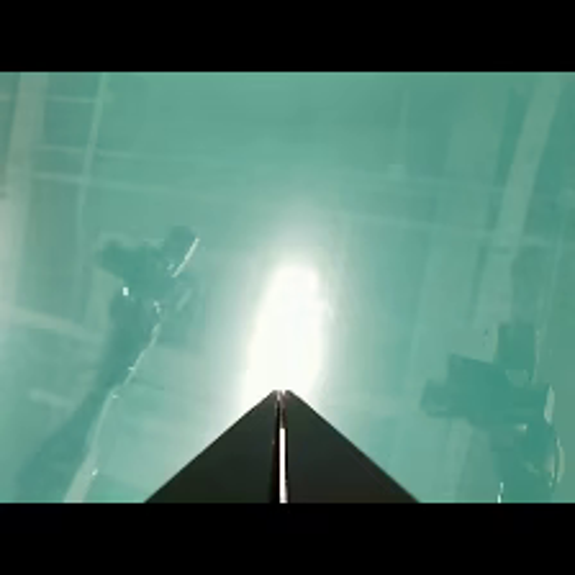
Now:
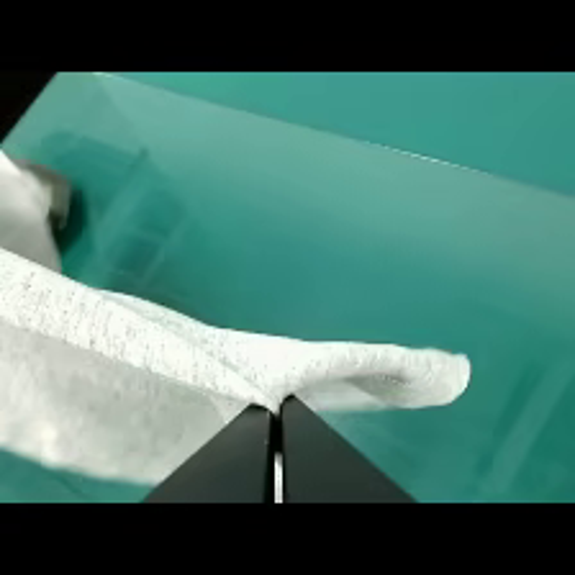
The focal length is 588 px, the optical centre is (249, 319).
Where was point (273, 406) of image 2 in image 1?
moved
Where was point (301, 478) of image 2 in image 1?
on the gripper
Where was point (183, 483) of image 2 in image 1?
on the gripper
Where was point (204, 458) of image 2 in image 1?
on the gripper
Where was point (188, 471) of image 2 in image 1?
on the gripper
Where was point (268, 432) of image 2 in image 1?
on the gripper
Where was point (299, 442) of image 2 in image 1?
on the gripper
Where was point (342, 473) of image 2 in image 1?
on the gripper
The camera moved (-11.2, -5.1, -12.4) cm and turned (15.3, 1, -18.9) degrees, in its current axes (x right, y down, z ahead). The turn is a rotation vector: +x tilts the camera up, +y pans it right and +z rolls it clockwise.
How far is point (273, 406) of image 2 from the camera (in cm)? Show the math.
In image 1: it moved, so can't triangulate
Estimated depth ≈ 15.2 cm
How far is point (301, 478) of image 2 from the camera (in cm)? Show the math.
In image 1: it moves with the camera, so can't triangulate
Estimated depth ≈ 11.3 cm
